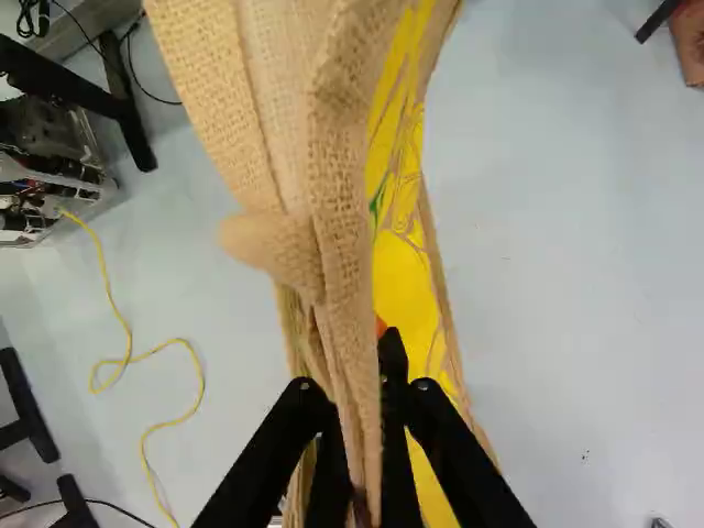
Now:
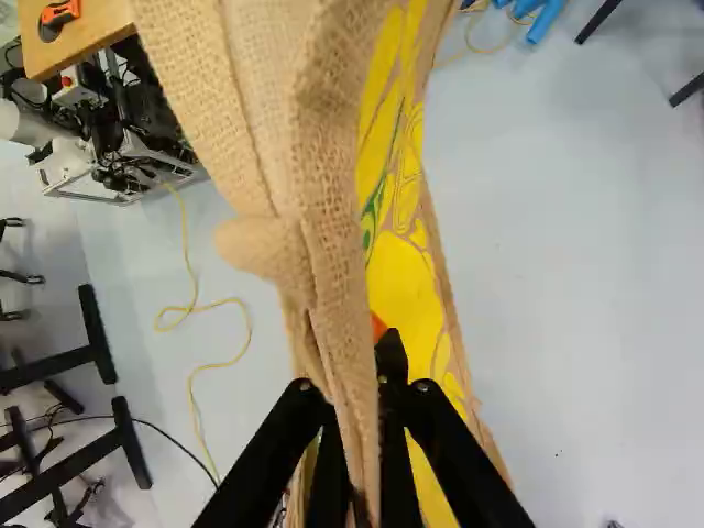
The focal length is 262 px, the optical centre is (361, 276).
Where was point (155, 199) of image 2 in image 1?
[66, 234]
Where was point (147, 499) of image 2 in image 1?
out of view
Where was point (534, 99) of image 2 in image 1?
[488, 54]
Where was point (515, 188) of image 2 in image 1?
[485, 158]
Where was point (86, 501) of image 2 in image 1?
out of view
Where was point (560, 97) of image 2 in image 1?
[517, 48]
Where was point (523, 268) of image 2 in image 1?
[509, 249]
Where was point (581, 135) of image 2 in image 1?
[547, 88]
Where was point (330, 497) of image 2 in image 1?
on the gripper
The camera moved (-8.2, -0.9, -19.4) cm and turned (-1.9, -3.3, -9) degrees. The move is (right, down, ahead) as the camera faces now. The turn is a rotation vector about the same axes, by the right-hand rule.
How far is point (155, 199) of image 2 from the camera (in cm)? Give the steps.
In image 1: (66, 234)
Lens distortion: too large to triangulate
Depth by eye ≈ 133.9 cm
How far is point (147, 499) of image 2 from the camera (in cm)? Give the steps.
In image 1: out of view, so can't triangulate
Depth by eye ≈ 154.1 cm
